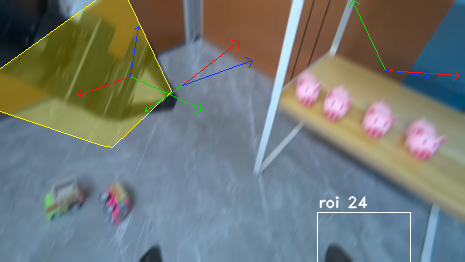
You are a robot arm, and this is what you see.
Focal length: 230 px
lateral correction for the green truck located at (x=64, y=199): left
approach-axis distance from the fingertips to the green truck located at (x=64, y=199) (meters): 0.19
